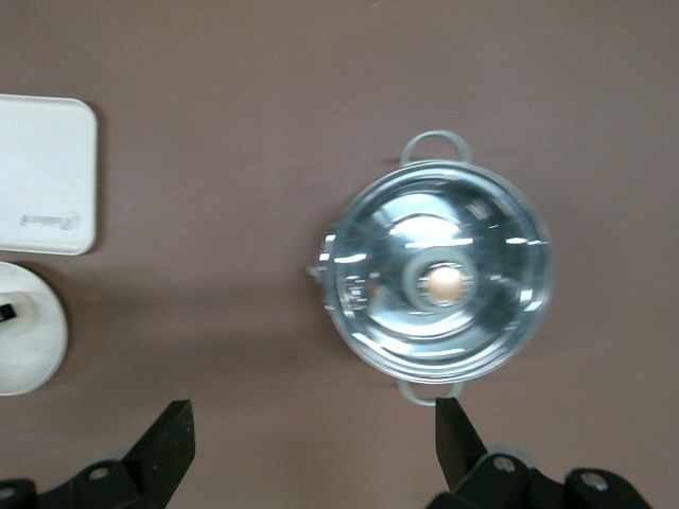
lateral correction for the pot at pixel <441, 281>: right
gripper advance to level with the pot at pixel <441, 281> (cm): 24.0
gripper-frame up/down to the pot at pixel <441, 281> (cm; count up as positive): 0.7
